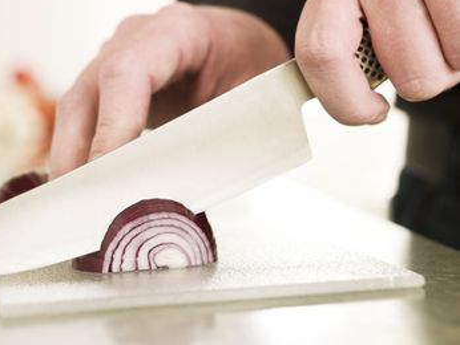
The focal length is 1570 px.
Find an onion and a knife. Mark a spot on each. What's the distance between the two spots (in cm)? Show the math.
Onion: pixel (153, 239), depth ≈ 79.9 cm
Knife: pixel (162, 171), depth ≈ 80.1 cm
Difference in the image plane ≈ 3.5 cm
Depth difference = 80.1 − 79.9 = 0.2 cm
Straight-line distance = √(difference in the image plane² + depth difference²) = √(3.5² + 0.2²) = 3.5 cm
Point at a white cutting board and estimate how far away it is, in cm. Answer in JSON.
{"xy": [205, 283], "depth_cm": 76.5}
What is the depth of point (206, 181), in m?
0.81
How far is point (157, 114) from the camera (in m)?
1.03
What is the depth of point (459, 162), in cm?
97.3
